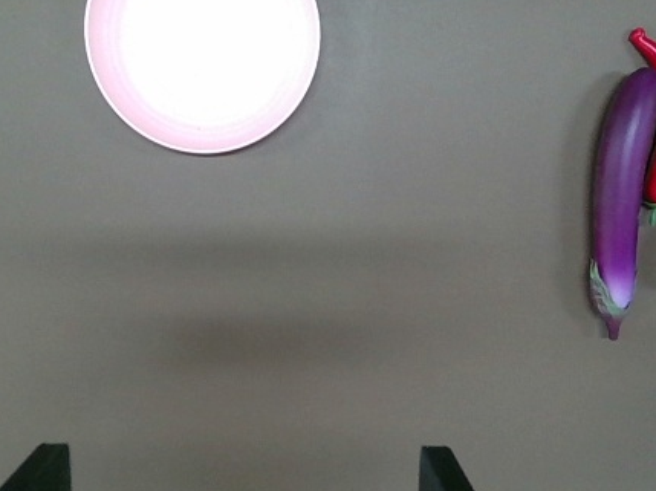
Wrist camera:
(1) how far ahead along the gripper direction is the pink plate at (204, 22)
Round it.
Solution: Close to 0.36 meters.
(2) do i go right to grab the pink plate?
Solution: No.
